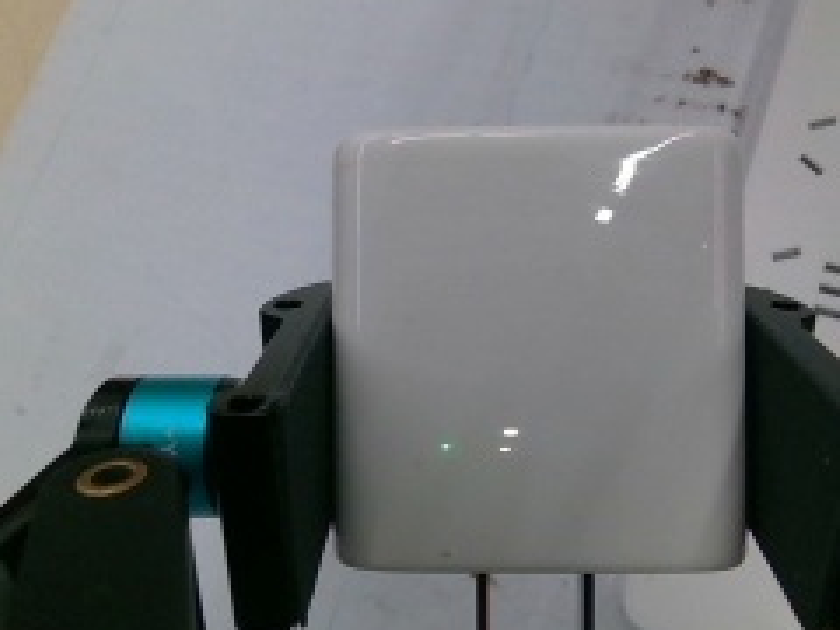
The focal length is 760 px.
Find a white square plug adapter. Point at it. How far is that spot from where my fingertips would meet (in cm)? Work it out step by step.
Where the fingertips would meet: pixel (531, 375), depth ≈ 11.2 cm
White square plug adapter: pixel (537, 341), depth ≈ 8.8 cm
Ahead = object depth − fingertip depth = 8.8 − 11.2 = -2.4 cm
Right of the fingertips ≈ -0.2 cm
Down from the fingertips ≈ -0.5 cm
Total distance = √(ahead² + right² + down²) = √((-2.4)² + (-0.2)² + (-0.5)²) = 2.5 cm
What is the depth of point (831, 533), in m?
0.07
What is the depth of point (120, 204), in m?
0.29
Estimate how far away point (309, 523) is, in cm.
8.2
